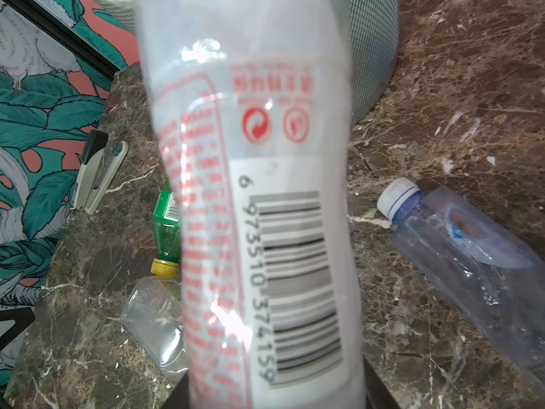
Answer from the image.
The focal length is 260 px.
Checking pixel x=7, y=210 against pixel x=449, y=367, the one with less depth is pixel x=449, y=367.
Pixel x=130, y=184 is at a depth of 0.487 m.
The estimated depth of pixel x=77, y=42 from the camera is 0.655 m.
